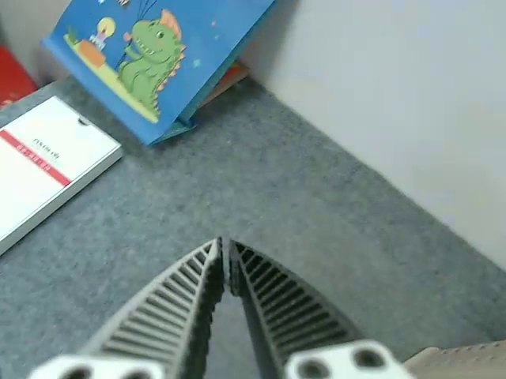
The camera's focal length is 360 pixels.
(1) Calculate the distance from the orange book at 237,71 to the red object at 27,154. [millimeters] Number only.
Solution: 300
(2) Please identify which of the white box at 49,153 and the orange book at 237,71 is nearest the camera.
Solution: white box
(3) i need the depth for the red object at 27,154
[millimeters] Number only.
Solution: 371
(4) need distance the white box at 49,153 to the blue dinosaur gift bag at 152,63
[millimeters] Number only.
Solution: 149
